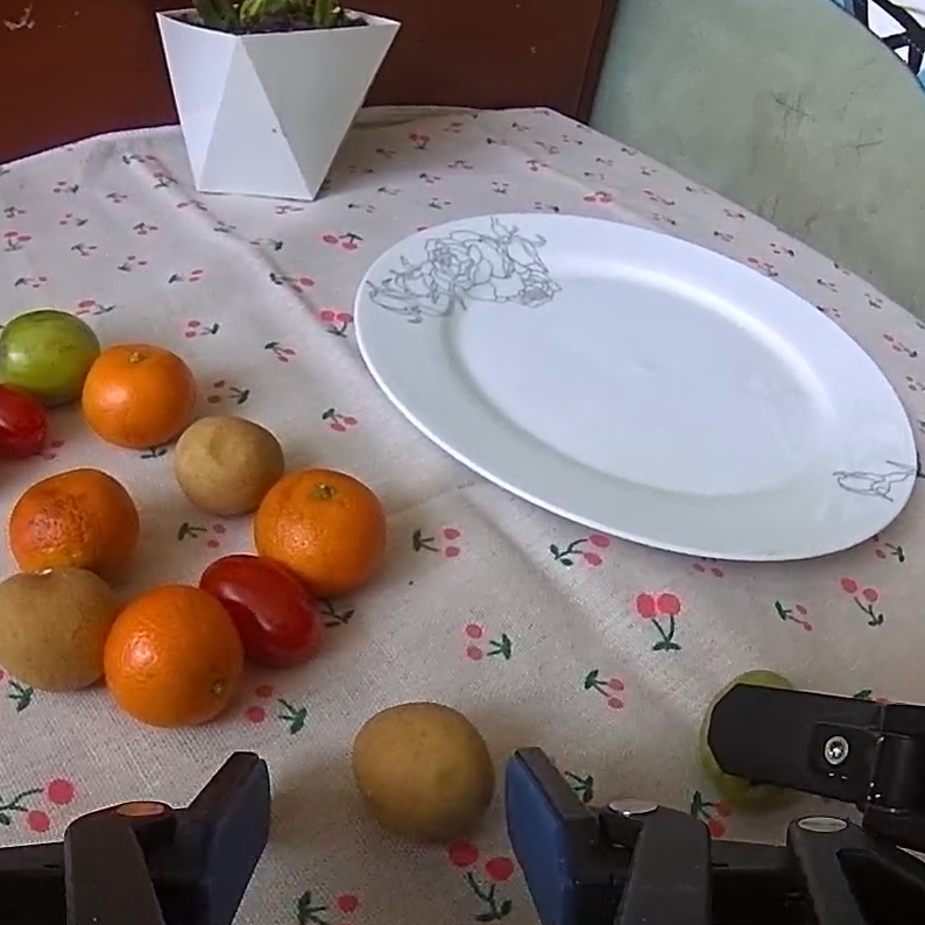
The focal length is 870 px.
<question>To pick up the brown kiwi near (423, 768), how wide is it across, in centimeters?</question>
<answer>2.6 cm, roughly.</answer>
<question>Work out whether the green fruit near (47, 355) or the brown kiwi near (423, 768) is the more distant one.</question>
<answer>The green fruit sits farther back.</answer>
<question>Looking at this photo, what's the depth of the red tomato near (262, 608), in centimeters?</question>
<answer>Roughly 19.0 cm.</answer>
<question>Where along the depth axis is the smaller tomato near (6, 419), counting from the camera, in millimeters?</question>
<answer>Approximately 228 mm.</answer>
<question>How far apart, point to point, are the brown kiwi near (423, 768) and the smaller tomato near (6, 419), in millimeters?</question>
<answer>155 mm</answer>
